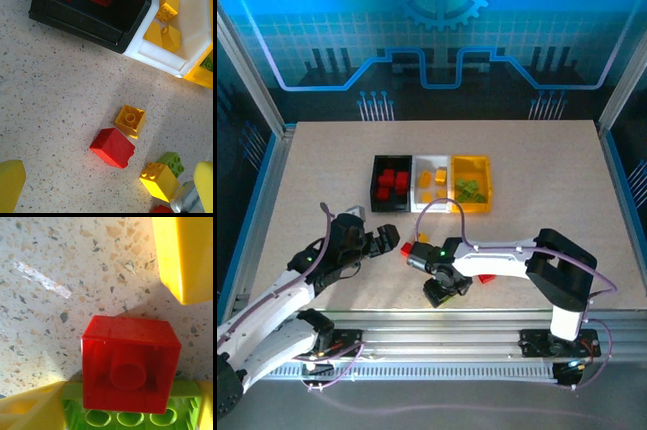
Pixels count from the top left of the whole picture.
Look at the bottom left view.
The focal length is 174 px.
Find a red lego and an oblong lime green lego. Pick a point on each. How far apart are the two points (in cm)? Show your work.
Red lego: at (130, 368), depth ≈ 6.3 cm
Oblong lime green lego: at (130, 419), depth ≈ 8.7 cm
Difference across the image ≈ 3.2 cm
Depth difference = 8.7 - 6.3 = 2.4 cm
Straight-line distance = √(difference across the image² + depth difference²) = √(3.2² + 2.4²) = 4.0 cm
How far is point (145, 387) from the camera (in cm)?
6.8
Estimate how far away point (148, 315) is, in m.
0.076
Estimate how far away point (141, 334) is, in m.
0.060
